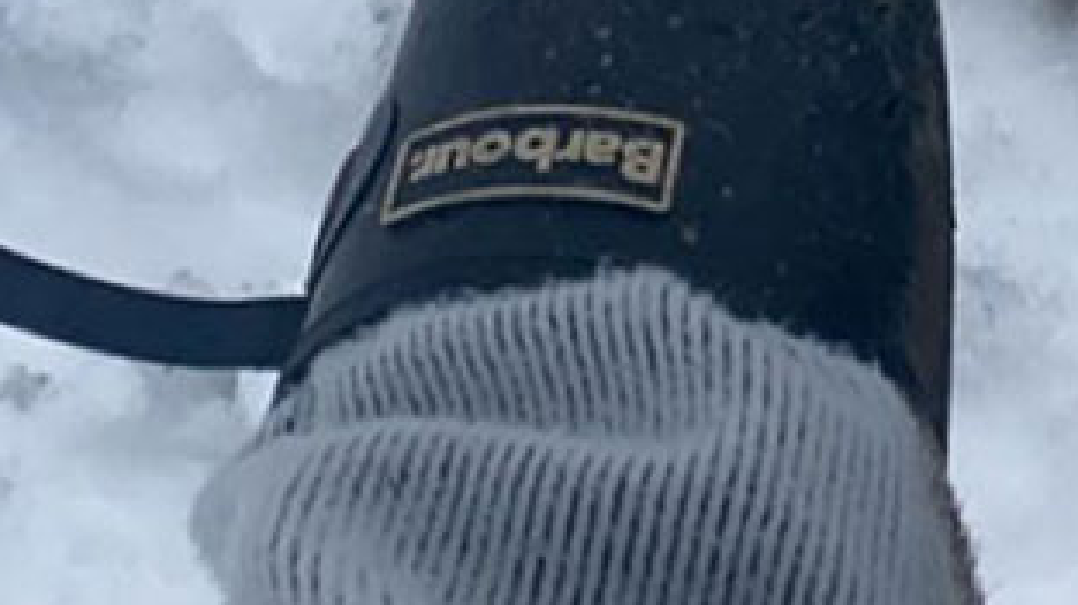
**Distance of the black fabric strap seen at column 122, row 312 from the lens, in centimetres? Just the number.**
100.7

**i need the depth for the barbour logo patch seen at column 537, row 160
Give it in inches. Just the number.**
37.4

